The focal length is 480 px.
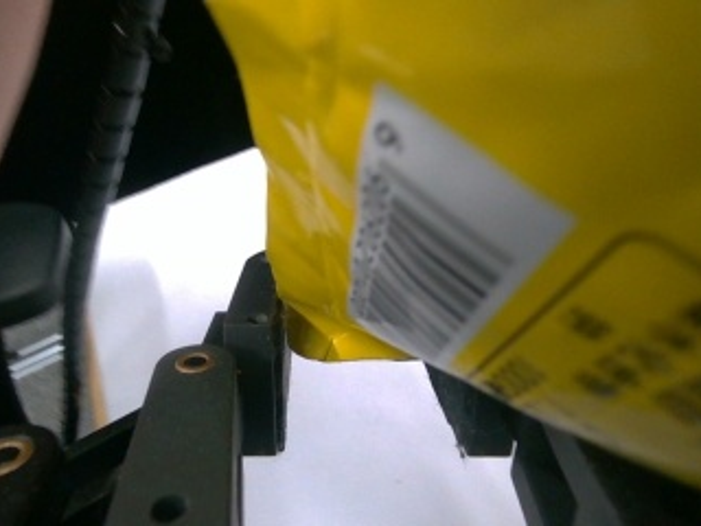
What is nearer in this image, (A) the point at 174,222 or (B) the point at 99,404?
(B) the point at 99,404

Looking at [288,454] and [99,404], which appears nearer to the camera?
[288,454]

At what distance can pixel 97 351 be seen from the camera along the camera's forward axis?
0.853 feet

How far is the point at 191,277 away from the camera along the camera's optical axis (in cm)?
29.1

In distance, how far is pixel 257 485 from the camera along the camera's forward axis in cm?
20.1

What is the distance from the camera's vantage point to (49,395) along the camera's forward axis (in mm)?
1006

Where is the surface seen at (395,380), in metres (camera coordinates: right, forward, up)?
(0.021, 0.229, -0.056)

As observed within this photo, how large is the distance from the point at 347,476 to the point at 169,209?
231 millimetres

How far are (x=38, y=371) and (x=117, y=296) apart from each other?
987 millimetres

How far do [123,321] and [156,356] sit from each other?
3.8 cm

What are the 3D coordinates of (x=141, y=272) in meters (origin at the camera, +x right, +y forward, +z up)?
(-0.135, 0.298, -0.006)

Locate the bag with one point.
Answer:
[533,132]

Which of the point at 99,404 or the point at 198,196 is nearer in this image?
the point at 99,404

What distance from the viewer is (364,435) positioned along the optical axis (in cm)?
21.2

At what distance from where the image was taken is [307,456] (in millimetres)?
207

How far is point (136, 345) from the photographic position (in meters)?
0.260

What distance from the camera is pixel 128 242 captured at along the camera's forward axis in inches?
12.64

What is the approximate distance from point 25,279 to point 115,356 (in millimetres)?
66
